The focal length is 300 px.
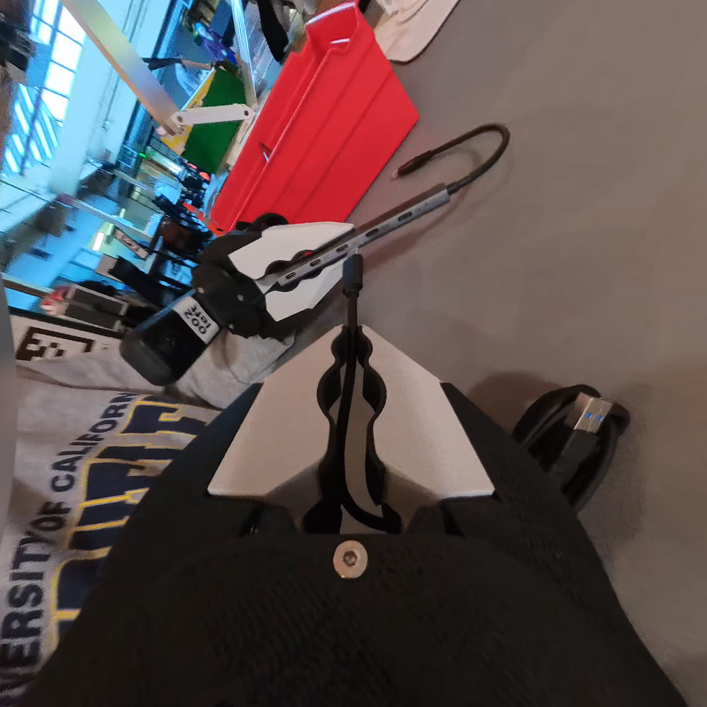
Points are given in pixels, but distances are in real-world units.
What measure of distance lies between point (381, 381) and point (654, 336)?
0.380 ft

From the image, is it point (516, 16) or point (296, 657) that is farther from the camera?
point (516, 16)

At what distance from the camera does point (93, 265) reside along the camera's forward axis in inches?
194.58

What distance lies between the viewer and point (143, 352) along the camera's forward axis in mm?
203

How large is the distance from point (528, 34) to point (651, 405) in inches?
11.21

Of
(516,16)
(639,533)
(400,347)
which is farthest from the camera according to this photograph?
(516,16)

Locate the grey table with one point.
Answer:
[573, 267]

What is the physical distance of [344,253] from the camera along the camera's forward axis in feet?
0.618

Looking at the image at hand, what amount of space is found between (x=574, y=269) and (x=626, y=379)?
0.196 feet

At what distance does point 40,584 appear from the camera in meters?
0.221

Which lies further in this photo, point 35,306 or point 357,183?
point 35,306

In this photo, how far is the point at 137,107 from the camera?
495.2 cm

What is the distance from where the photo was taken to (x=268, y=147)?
430 millimetres

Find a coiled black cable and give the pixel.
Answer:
(573, 432)

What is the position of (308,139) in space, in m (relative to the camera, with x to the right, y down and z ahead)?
(-0.041, -0.196, 0.273)

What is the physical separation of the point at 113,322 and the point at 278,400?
2497mm

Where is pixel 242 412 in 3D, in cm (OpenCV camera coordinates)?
(-3.2, 1.7, 8.5)

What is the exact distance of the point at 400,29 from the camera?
0.397 m

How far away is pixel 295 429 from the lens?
3.13 inches

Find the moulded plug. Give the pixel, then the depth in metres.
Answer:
(352,273), 0.155 metres

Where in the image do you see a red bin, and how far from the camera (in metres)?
(325, 126), 0.271 metres
